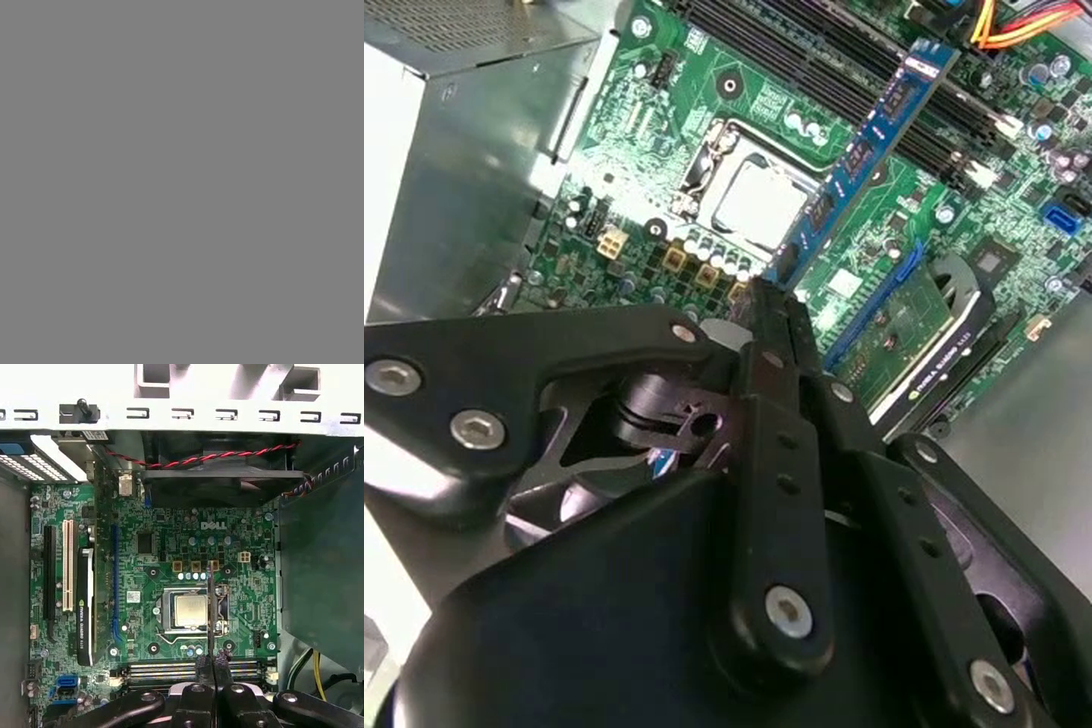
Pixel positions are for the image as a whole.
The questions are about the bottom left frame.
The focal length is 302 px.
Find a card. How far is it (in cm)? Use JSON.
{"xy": [84, 599], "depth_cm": 22.7}
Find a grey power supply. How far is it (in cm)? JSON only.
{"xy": [352, 561], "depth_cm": 19.0}
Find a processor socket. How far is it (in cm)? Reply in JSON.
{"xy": [190, 611], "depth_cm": 29.7}
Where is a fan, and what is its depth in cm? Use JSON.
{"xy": [217, 484], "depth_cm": 19.2}
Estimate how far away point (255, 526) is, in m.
0.31
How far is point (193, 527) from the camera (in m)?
0.31
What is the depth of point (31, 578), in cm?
29.2
